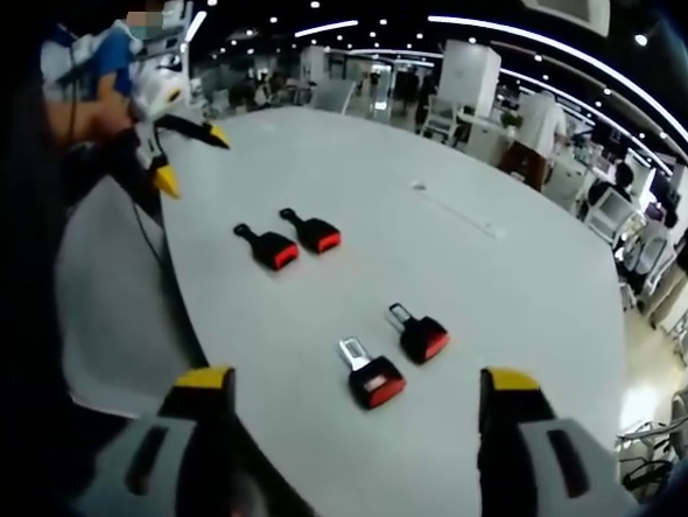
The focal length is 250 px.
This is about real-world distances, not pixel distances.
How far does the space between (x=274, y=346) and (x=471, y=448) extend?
0.875 feet

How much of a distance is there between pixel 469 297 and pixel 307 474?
1.106ft

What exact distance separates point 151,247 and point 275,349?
33.1cm

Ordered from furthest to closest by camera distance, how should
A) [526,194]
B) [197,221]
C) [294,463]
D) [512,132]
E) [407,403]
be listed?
1. [512,132]
2. [526,194]
3. [197,221]
4. [407,403]
5. [294,463]

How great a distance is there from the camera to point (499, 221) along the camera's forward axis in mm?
559

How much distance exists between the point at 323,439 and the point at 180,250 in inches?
15.63

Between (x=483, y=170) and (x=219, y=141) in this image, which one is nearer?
(x=219, y=141)

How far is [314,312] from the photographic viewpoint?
320 mm

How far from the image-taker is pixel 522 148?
1892 millimetres

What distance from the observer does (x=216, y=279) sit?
0.35 metres

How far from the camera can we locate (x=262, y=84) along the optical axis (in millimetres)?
4172

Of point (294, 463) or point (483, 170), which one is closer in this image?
point (294, 463)

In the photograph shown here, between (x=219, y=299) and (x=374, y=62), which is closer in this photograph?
(x=219, y=299)

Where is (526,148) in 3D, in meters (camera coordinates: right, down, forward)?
(1.894, -1.160, 1.860)

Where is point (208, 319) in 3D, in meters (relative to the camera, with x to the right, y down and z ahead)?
(-0.186, 0.082, 0.294)

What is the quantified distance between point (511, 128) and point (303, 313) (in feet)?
10.84

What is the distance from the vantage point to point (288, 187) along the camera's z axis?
583mm

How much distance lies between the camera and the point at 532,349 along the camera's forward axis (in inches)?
11.08

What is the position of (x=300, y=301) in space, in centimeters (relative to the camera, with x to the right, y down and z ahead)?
(-6.0, 5.9, 33.2)

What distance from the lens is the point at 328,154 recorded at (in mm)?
792

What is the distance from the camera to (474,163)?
3.029 ft

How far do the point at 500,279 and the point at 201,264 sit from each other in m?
0.53

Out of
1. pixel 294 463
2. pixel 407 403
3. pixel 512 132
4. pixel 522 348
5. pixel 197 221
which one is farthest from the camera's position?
pixel 512 132
